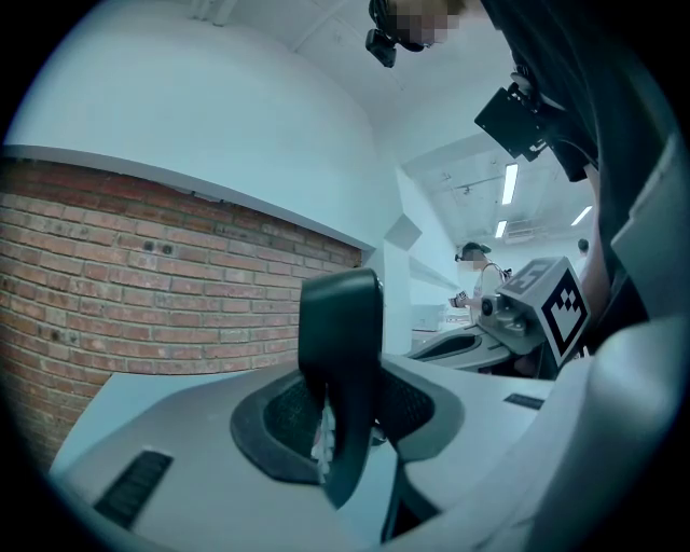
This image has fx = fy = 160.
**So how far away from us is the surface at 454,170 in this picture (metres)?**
2.07

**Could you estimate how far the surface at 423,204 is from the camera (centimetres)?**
228

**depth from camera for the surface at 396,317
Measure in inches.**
43

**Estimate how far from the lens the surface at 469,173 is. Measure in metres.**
2.05

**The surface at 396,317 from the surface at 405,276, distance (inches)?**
14

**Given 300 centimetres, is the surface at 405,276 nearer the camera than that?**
yes

